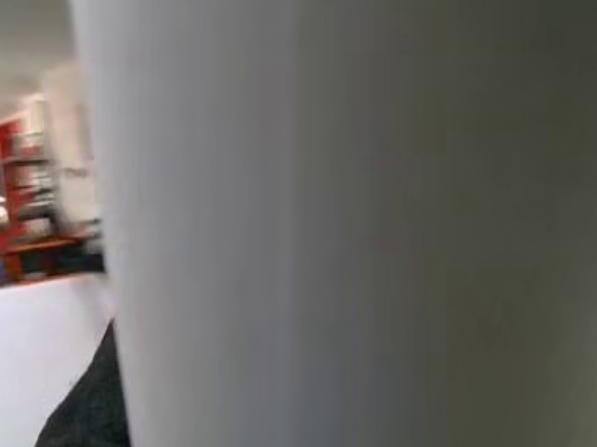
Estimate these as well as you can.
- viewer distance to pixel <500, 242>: 1.8 inches.
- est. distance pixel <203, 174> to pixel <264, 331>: 0.5 inches.
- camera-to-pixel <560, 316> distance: 1.9 inches.
